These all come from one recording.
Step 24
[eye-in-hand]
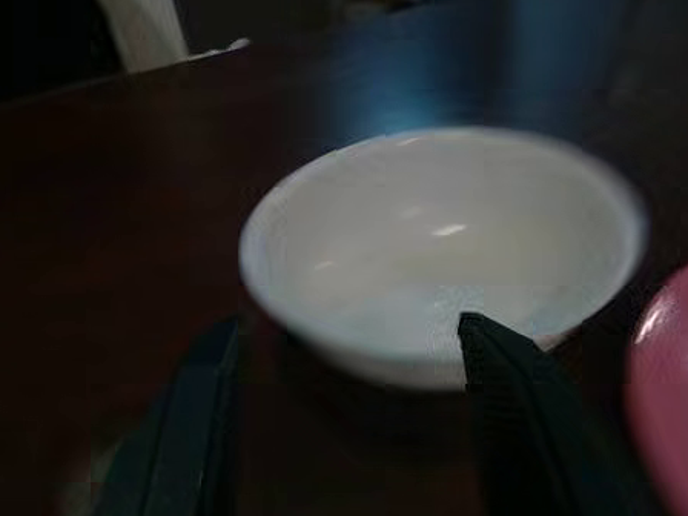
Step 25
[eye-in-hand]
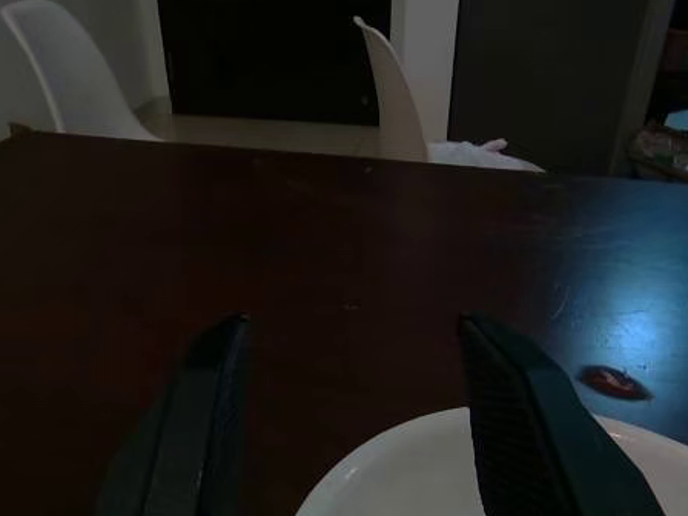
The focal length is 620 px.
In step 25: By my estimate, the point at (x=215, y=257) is 38.1 cm from the camera.
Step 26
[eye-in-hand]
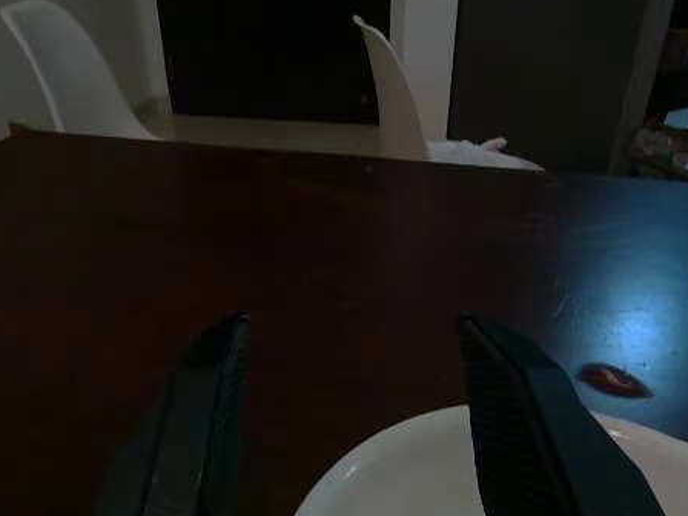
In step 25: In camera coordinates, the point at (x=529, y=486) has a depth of 7.8 cm.
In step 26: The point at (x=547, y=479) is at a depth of 7.4 cm.
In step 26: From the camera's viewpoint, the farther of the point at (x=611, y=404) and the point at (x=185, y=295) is the point at (x=185, y=295).
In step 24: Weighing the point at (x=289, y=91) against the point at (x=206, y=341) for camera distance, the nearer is the point at (x=206, y=341).
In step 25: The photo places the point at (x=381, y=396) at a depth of 27.1 cm.
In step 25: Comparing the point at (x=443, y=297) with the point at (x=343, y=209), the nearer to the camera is the point at (x=443, y=297).
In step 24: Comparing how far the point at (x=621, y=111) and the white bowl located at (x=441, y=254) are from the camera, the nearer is the white bowl located at (x=441, y=254).
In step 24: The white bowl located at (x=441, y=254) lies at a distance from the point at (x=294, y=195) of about 7.1 cm.
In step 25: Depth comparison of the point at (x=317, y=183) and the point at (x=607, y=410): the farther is the point at (x=317, y=183).
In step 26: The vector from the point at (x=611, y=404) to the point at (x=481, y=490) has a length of 19.4 cm.
